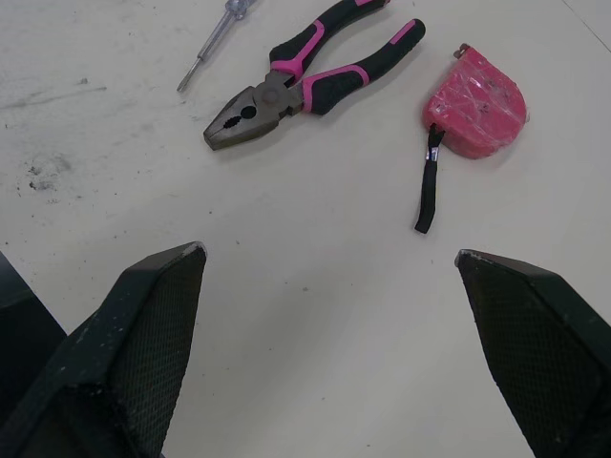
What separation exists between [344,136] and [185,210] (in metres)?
0.102

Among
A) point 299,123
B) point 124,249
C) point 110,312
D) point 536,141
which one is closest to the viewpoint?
point 110,312

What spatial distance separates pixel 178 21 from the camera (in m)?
0.224

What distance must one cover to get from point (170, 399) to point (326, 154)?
170 millimetres

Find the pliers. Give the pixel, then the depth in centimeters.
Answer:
[295,80], 21.5 centimeters

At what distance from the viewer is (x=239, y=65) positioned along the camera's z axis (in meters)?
0.223

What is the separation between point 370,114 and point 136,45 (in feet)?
0.478

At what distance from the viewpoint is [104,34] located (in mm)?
215

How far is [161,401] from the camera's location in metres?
0.070

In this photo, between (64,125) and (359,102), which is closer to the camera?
(64,125)

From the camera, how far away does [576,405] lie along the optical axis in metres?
0.061

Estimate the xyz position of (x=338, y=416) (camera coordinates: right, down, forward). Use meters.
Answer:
(0.016, 0.093, 0.184)

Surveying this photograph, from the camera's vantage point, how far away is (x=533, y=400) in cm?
7.0

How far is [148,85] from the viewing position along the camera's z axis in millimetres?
212

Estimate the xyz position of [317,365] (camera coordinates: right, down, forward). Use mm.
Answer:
(5, 70, 189)

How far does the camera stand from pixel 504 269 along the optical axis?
8.0 centimetres

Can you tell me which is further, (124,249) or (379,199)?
(379,199)

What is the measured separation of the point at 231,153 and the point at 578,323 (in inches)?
7.19
